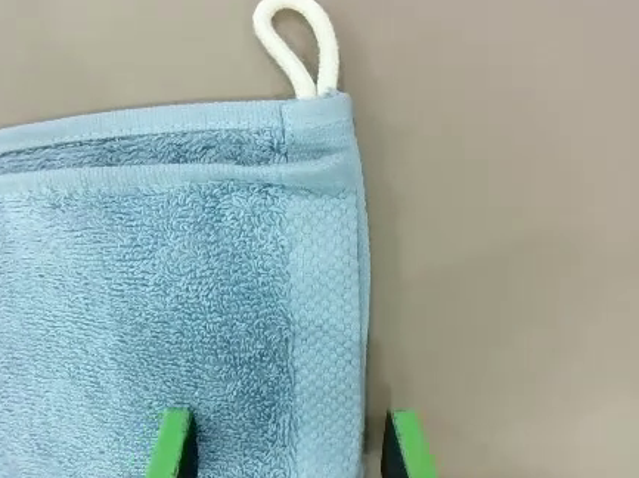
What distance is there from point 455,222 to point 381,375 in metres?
0.049

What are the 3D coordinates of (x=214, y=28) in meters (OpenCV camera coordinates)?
(-0.028, -0.060, 0.141)

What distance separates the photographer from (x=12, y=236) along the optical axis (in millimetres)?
145

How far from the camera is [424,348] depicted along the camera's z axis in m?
0.151

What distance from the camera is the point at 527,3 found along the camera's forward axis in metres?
0.139

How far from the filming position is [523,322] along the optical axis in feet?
0.493

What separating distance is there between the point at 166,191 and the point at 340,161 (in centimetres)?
4.7

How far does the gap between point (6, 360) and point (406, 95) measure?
148 millimetres

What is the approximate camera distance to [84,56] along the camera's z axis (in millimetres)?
141

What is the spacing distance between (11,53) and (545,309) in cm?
18.1

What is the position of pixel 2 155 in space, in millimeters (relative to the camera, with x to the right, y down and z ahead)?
(-96, -28, 143)

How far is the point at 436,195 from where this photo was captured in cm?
14.6

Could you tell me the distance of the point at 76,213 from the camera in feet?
0.469

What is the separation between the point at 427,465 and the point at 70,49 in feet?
0.493

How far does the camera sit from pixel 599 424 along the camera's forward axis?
0.506ft

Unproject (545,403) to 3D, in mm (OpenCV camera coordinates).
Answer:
(72, 50, 153)

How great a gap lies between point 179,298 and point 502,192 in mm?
96

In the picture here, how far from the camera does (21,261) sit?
0.477ft
